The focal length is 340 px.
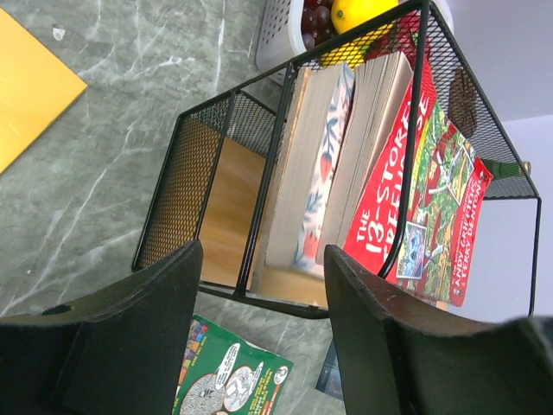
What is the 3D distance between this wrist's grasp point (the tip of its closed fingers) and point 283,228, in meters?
0.041

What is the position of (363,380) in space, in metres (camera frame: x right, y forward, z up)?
(0.022, 0.084, -0.043)

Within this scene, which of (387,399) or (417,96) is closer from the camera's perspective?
(387,399)

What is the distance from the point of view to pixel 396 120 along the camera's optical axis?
191mm

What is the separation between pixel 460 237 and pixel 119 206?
0.303 m

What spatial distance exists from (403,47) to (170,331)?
0.634ft

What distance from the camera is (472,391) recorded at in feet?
0.144

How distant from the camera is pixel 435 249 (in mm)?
261

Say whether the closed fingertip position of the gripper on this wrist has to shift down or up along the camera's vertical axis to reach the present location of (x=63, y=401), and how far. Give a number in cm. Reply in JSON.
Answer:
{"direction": "down", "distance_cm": 1.7}

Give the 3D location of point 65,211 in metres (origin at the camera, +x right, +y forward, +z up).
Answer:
(-0.171, 0.273, -0.001)

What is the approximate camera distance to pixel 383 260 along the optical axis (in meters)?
0.198

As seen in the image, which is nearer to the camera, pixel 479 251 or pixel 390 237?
pixel 390 237

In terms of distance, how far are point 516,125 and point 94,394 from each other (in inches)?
36.59

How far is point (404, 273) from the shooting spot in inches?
8.99

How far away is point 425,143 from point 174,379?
206mm

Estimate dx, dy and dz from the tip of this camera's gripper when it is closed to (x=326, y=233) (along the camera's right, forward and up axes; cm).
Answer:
(3.4, 3.8, 0.4)

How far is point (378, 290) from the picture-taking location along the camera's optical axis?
9.2cm

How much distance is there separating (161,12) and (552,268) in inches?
31.29

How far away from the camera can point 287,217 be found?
0.189 metres

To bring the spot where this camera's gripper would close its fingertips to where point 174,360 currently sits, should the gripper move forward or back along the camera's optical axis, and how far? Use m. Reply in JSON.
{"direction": "back", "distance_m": 0.037}

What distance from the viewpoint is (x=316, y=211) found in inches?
7.37

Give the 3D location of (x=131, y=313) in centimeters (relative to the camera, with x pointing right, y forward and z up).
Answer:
(-3.4, 7.9, -2.4)

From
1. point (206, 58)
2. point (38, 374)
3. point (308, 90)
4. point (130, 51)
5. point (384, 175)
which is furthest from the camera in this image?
point (206, 58)

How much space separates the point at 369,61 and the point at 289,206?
0.100m

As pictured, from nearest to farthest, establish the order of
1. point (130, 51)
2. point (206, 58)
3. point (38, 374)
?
point (38, 374) < point (130, 51) < point (206, 58)

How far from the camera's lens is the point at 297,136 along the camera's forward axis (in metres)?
0.206

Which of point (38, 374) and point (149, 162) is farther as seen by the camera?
point (149, 162)
